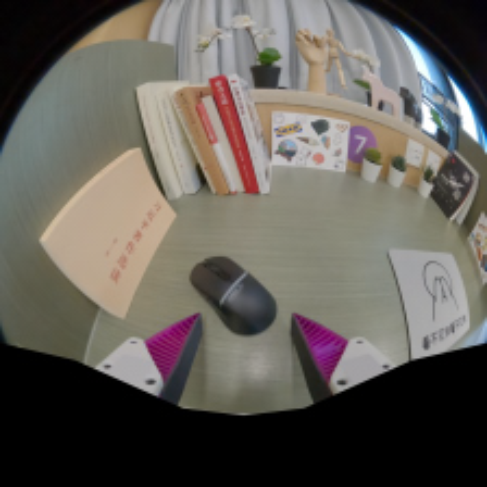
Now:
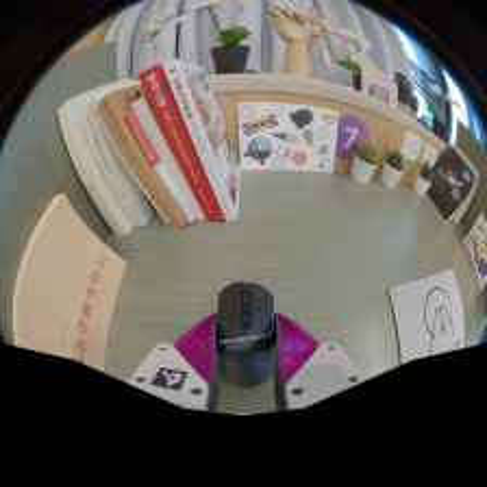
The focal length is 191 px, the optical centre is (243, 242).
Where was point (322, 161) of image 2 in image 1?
[337, 162]
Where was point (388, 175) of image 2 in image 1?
[392, 176]
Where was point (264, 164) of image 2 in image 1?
[290, 161]
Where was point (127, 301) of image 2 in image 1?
[174, 239]
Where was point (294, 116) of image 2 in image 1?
[314, 124]
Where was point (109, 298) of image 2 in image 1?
[158, 236]
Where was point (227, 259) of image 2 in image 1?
[259, 216]
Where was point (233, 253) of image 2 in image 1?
[264, 213]
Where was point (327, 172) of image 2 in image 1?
[340, 171]
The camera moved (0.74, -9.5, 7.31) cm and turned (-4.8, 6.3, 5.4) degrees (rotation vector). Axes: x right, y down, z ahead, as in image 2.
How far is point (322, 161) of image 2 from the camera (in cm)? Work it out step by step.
Same point in image 1: (337, 162)
Lens distortion: too large to triangulate
Depth by eye ≈ 36.3 cm
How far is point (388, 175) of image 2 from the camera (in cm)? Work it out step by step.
Same point in image 1: (392, 176)
Lens distortion: too large to triangulate
Depth by eye ≈ 34.2 cm
